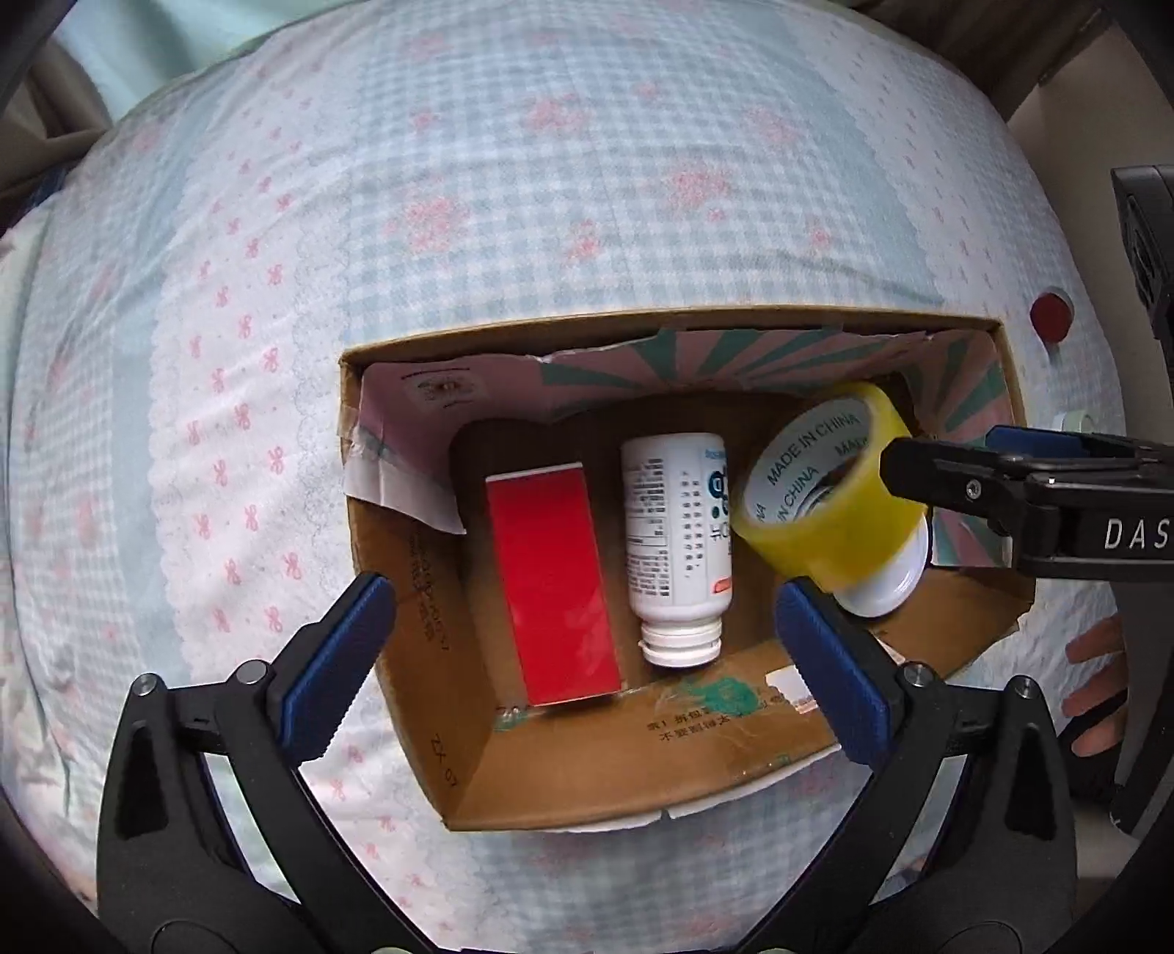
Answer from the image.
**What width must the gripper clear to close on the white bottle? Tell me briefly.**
Around 46 millimeters across.

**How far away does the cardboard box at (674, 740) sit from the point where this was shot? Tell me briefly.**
157 millimeters or so.

